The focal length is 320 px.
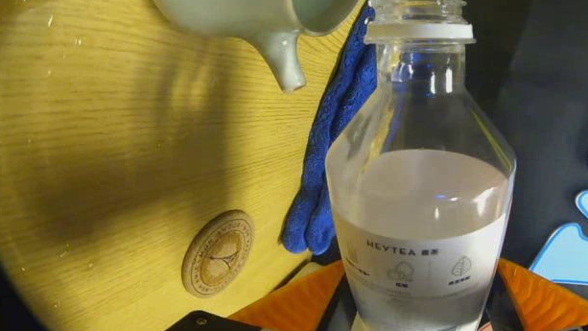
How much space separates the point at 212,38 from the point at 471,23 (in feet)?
1.127

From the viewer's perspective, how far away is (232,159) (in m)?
0.238

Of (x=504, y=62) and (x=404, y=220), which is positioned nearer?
(x=404, y=220)

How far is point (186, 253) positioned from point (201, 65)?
15.2 cm

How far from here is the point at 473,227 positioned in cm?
6.5

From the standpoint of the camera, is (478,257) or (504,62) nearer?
(478,257)

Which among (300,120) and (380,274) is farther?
(300,120)

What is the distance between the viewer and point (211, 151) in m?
0.210

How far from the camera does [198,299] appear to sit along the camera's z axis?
0.840 feet

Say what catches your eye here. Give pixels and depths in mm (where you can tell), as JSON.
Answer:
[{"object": "tipped water bottle", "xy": [422, 198]}, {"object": "coaster", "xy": [216, 253], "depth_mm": 257}]

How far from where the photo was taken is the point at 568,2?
22.4 cm

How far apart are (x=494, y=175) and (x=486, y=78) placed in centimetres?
34.6

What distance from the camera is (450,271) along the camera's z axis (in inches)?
2.80

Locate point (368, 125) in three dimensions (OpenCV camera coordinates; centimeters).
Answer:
(2.1, -1.3, 8.2)

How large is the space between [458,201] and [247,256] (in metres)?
0.294

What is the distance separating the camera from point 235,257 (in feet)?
0.955

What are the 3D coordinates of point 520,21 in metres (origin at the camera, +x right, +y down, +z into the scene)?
(0.281, -0.218, 0.273)

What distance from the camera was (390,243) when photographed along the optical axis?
73 mm
